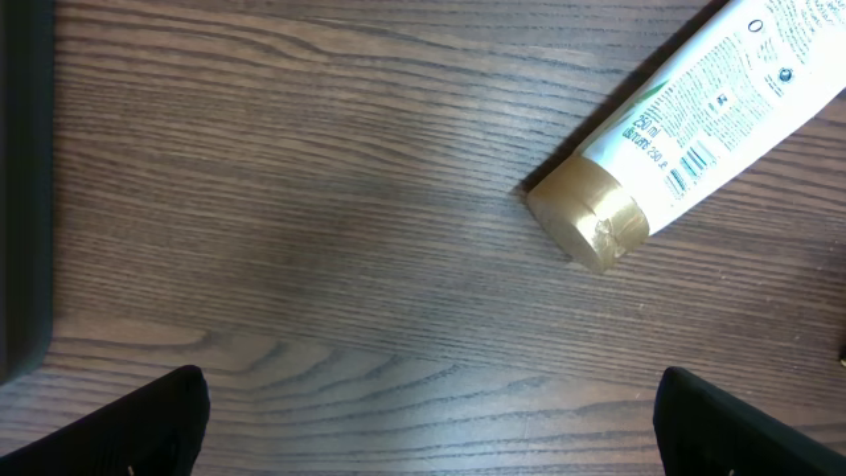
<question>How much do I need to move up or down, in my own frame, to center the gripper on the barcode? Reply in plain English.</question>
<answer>Looks like 2.5 cm up.</answer>
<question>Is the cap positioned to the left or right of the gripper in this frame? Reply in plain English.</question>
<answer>Right!</answer>
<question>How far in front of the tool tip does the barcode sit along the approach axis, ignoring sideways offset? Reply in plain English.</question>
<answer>Approximately 9.7 cm.</answer>
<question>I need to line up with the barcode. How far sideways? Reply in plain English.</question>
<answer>For the barcode: 11.0 cm right.</answer>
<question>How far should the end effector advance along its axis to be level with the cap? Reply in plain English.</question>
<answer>8.6 cm or so.</answer>
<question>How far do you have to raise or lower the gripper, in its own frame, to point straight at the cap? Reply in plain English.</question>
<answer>Shift 0.5 cm up to line up.</answer>
